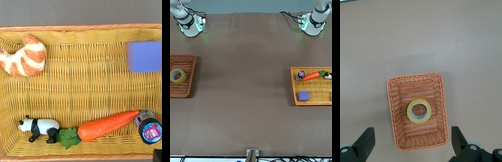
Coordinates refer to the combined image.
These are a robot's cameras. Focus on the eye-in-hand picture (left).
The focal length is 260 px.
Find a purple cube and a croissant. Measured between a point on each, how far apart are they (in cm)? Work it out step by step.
Purple cube: pixel (144, 56), depth: about 52.4 cm
Croissant: pixel (23, 56), depth: about 53.7 cm
Difference across the image: about 24.8 cm
Depth difference = 53.7 - 52.4 = 1.3 cm
Distance = sqrt(difference across the image^2 + depth difference^2) = sqrt(24.8^2 + 1.3^2) = 24.8 cm
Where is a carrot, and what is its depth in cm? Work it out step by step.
Position in the image: (108, 125)
Edges: (78, 135), (138, 115)
Size in pixels = sqrt((138 - 78)^2 + (135 - 115)^2) = 63 px
Actual size: about 13.8 cm
Distance from the camera = focal length * actual size / size in pixels = 260 * 13.8 / 63 = 57.0 cm
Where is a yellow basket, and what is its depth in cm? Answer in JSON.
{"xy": [83, 87], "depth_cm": 59.2}
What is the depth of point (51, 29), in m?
0.523
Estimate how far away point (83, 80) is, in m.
0.591
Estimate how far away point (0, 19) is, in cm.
58.0
